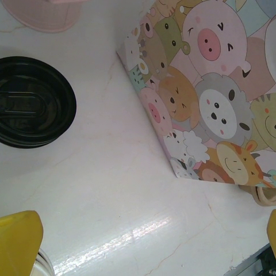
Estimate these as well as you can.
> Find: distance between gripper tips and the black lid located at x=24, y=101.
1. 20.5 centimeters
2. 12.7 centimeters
1
